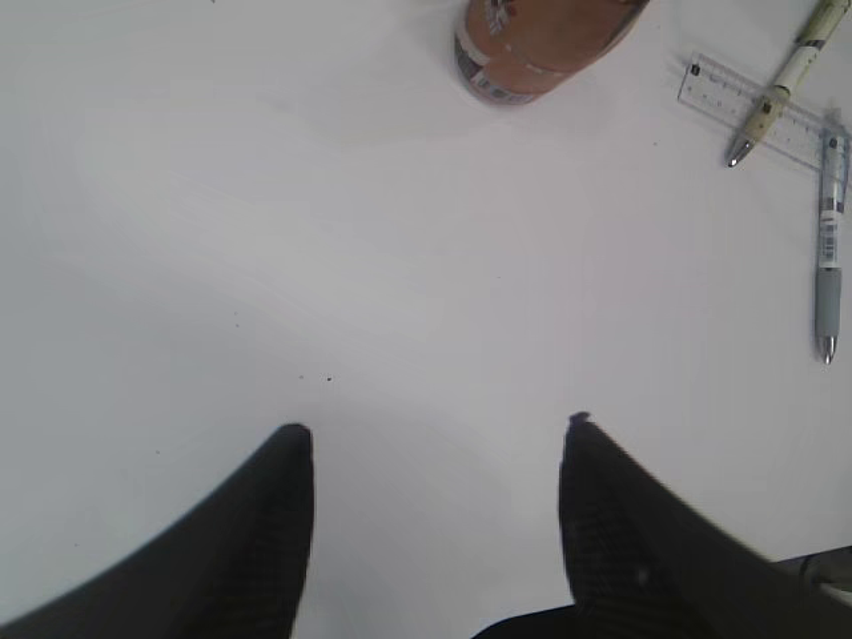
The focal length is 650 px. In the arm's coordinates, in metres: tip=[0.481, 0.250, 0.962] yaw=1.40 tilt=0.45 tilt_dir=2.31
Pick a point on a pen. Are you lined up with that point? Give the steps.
Pen: pixel (828, 240)
Where the gripper would land: (316, 358)
Offset right in the image ≈ 0.290 m
Offset up in the image ≈ 0.062 m
Image right, in the arm's axes = (cos(yaw), sin(yaw)) = (cos(1.40), sin(1.40)) = (0.170, 0.985)
Image up, in the arm's axes = (-sin(yaw), cos(yaw)) = (-0.985, 0.170)
Move = offset right · image right + offset up · image up = 0.290 · (0.170, 0.985) + 0.062 · (-0.985, 0.170) = (-0.012, 0.296) m
Target = tip + move = (0.481, 0.250) + (-0.012, 0.296) = (0.469, 0.546) m
Length of the move = √((-0.012)² + 0.296²) = 0.296 m
Lined up (within 0.02 m)? 0.296 ≥ 0.02, so no
